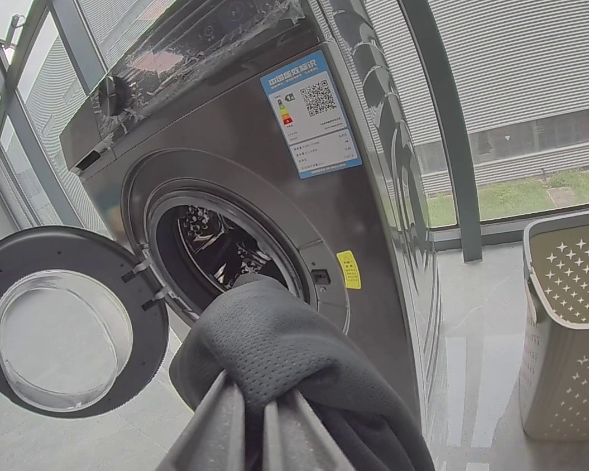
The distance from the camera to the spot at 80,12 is 105.9 cm.
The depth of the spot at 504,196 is 91.5 cm.
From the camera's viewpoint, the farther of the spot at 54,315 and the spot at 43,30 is the spot at 43,30.
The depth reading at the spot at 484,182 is 92.0 cm.
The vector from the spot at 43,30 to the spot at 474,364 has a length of 276.4 cm.
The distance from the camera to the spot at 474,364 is 62.9 cm.
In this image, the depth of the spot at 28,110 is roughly 176.3 cm.
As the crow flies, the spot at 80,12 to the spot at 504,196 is 222.0 cm.
